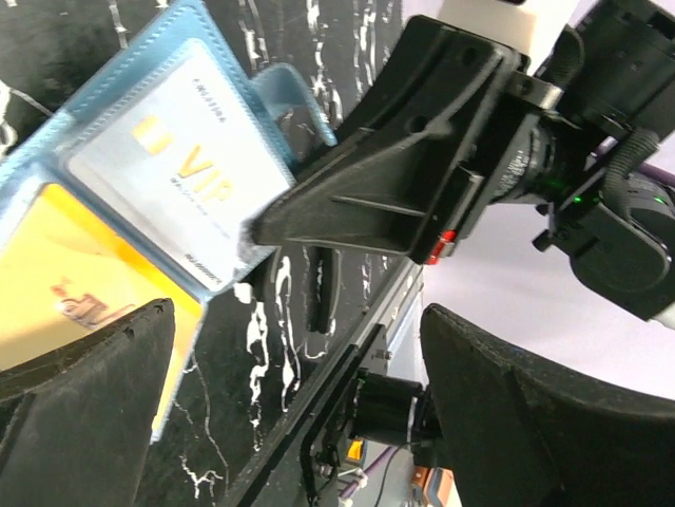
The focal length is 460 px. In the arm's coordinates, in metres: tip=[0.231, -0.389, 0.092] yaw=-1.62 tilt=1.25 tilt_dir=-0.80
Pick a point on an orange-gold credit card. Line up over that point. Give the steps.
Orange-gold credit card: pixel (70, 277)
Where the gripper would land: (164, 297)
Offset right in the picture ≈ -0.038 m
Offset up in the picture ≈ 0.013 m
Picture right, in the arm's axes = (cos(yaw), sin(yaw)) = (cos(-1.62), sin(-1.62)) = (-0.049, -0.999)
Picture up, in the arm's axes = (-sin(yaw), cos(yaw)) = (0.999, -0.049)
Move = offset right · picture right + offset up · picture up = -0.038 · (-0.049, -0.999) + 0.013 · (0.999, -0.049) = (0.015, 0.037) m
Goal = tip + move = (0.231, -0.389) + (0.015, 0.037) = (0.246, -0.352) m
Distance to move = √(0.015² + 0.037²) = 0.040 m
Lined up before moving (within 0.02 m)? 0.040 ≥ 0.02, so no
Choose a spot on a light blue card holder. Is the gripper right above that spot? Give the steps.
Light blue card holder: pixel (172, 92)
Where the gripper would land: (164, 297)
Offset right in the picture ≈ -0.012 m
Offset up in the picture ≈ 0.070 m
Picture right, in the arm's axes = (cos(yaw), sin(yaw)) = (cos(-1.62), sin(-1.62)) = (-0.049, -0.999)
Picture up, in the arm's axes = (-sin(yaw), cos(yaw)) = (0.999, -0.049)
Move = offset right · picture right + offset up · picture up = -0.012 · (-0.049, -0.999) + 0.070 · (0.999, -0.049) = (0.071, 0.009) m
Goal = tip + move = (0.231, -0.389) + (0.071, 0.009) = (0.302, -0.380) m
Distance to move = √(0.071² + 0.009²) = 0.072 m
Lined up (within 0.02 m)? 0.072 ≥ 0.02, so no
